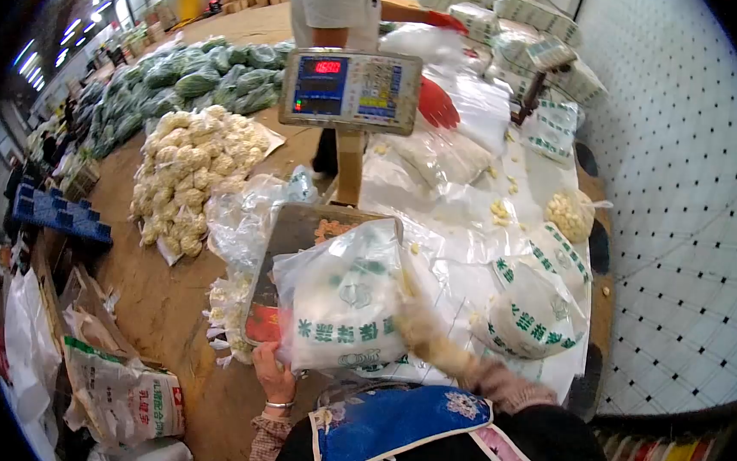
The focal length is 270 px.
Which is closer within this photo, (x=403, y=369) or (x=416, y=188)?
(x=403, y=369)

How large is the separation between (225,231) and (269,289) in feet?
1.991

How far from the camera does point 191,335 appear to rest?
3.651 ft

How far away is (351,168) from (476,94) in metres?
0.611

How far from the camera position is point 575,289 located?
529 millimetres

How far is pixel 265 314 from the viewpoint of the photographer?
1.571 ft

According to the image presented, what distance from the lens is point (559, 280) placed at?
41.5 cm

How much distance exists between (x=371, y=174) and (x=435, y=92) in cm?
29.8

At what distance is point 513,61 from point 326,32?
941mm

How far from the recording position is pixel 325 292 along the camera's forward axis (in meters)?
0.411

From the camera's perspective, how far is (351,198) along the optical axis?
0.633 m

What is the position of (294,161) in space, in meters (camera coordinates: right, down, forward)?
(-0.503, -0.467, 1.697)

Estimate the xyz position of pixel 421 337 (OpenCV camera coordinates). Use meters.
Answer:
(0.083, 0.168, 0.386)

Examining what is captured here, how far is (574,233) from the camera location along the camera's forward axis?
2.022 feet

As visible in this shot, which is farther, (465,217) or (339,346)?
(465,217)

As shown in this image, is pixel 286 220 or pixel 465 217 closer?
pixel 286 220

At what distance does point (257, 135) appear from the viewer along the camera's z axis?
174.5 centimetres

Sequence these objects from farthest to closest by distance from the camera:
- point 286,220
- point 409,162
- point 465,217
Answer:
point 409,162, point 465,217, point 286,220

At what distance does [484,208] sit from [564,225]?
0.851 feet

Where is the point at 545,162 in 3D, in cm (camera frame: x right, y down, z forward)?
(65.1, -25.7, 79.4)

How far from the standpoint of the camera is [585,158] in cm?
85.6

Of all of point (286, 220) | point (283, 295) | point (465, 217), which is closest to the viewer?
point (283, 295)

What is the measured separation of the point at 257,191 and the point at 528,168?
1112 millimetres
